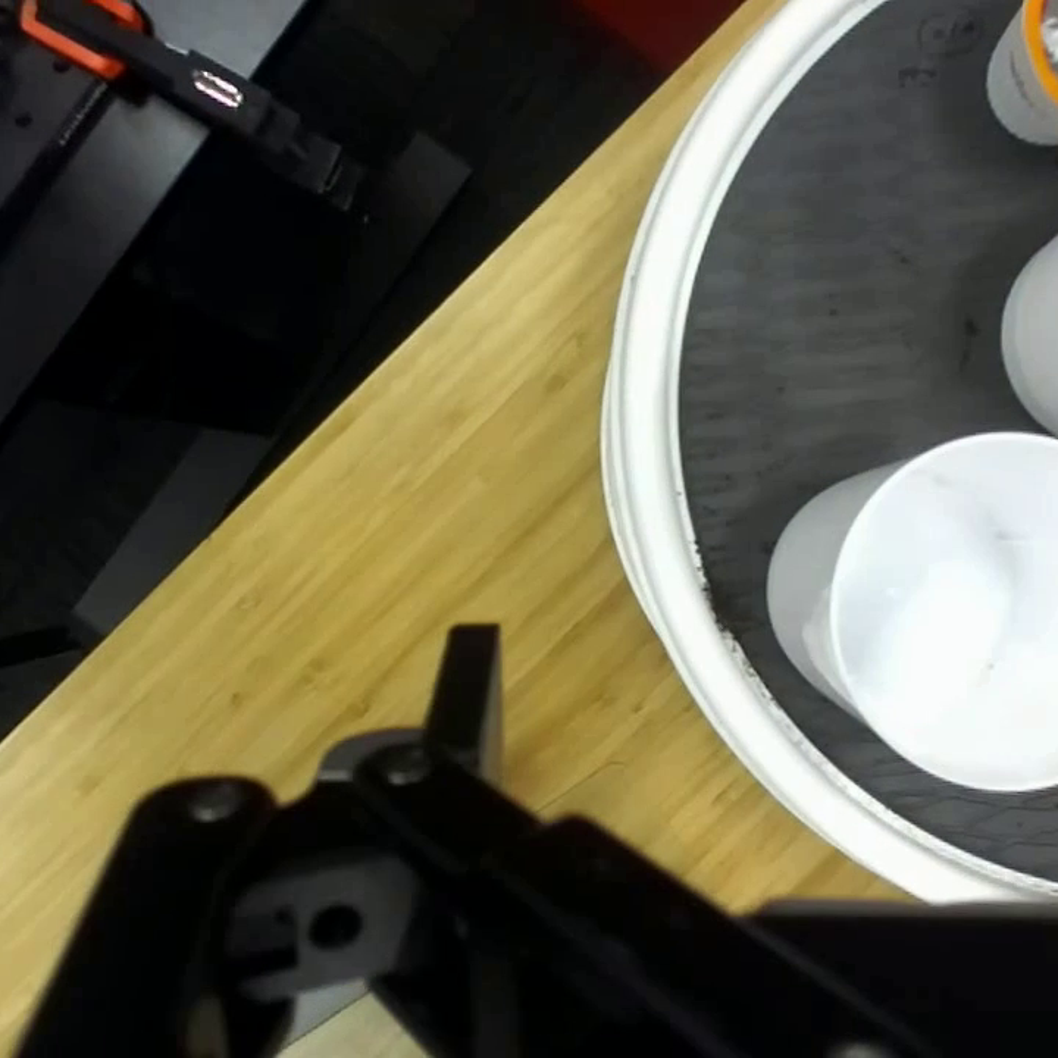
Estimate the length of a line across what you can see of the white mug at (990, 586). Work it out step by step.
True span ≈ 7.2 cm
Opposite edges: (950, 780), (1022, 434)
Apparent span = √((1022 − 950)² + (780 − 434)²) = 353 px
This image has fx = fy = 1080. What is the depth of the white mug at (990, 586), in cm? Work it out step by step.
Distance from the camera = focal length × true span / apparent span = 1080 × 7.2 / 353 = 22.0 cm
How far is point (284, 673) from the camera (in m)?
0.47
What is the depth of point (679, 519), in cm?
29.5
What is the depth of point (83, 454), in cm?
116.6
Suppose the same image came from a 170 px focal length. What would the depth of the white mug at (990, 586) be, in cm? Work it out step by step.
Distance from the camera = focal length × true span / apparent span = 170 × 7.2 / 353 = 3.5 cm
